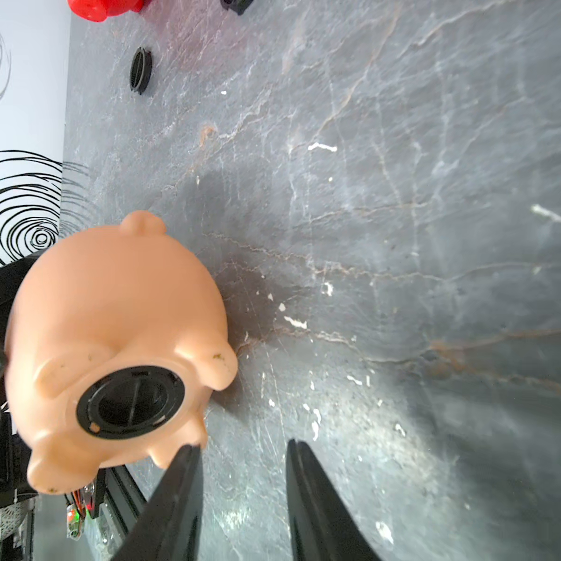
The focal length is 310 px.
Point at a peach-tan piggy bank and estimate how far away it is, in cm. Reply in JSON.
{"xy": [119, 353], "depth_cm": 11.8}
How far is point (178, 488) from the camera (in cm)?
7.4
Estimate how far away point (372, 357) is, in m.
0.118
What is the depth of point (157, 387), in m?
0.136
